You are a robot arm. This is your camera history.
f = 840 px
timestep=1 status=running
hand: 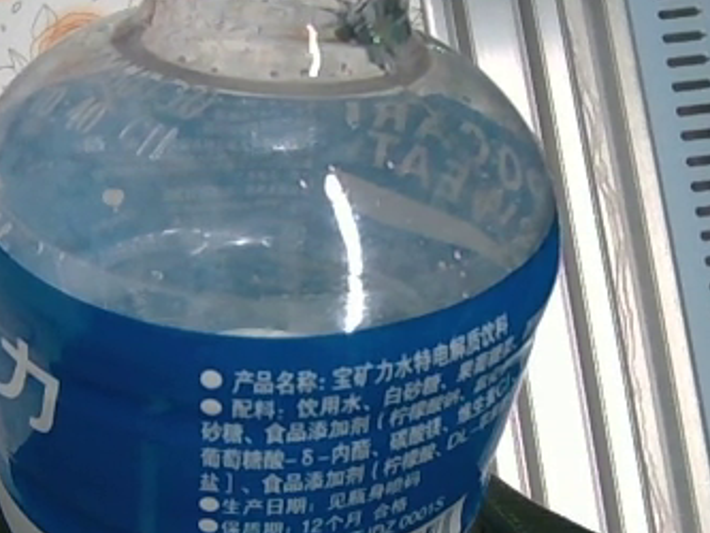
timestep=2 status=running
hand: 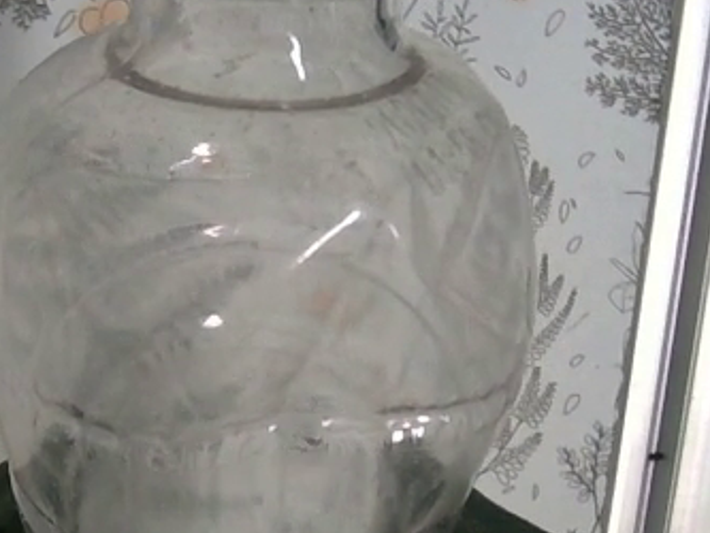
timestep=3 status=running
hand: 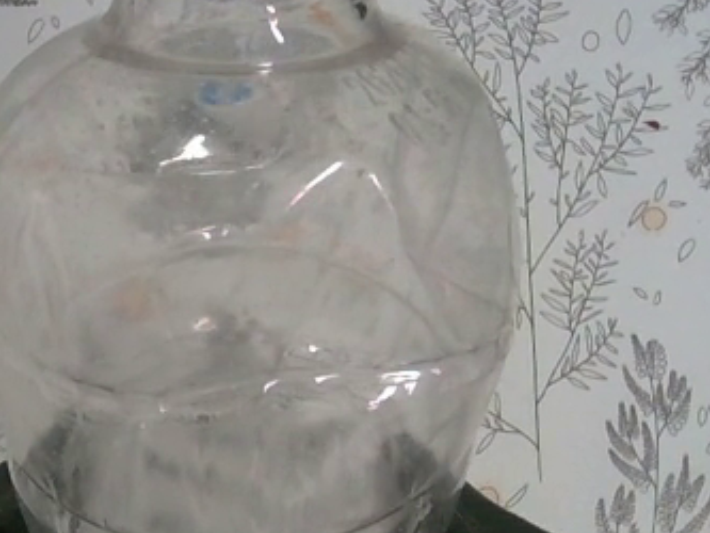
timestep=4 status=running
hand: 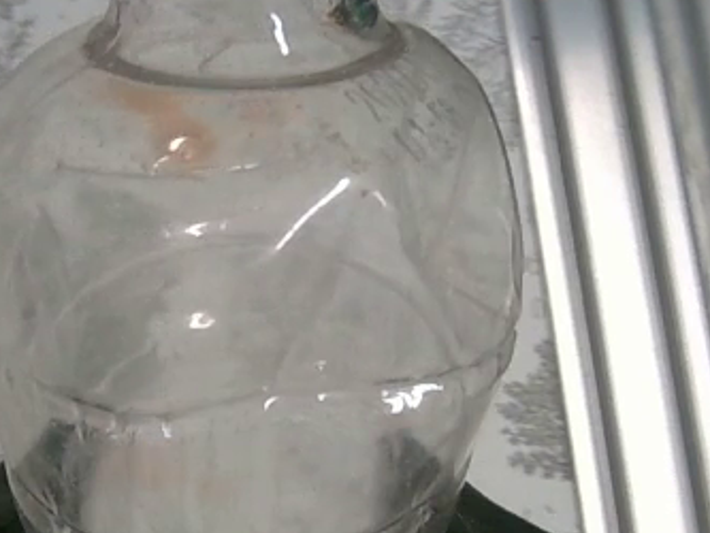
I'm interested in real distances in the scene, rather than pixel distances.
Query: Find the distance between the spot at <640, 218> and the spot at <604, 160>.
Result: 2.7 cm
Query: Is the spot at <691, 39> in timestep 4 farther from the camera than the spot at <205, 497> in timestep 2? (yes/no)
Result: yes
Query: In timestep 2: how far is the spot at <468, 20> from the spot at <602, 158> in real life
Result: 5.6 cm
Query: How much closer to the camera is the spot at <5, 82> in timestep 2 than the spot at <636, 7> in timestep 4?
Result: 12.5 cm
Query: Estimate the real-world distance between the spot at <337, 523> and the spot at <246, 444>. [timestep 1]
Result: 1.3 cm
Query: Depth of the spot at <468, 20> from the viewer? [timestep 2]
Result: 25.6 cm
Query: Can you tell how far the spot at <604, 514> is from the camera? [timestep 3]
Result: 28.3 cm
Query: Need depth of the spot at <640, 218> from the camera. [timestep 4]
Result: 35.2 cm
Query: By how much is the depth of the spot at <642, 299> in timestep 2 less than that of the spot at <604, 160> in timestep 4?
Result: 9.2 cm
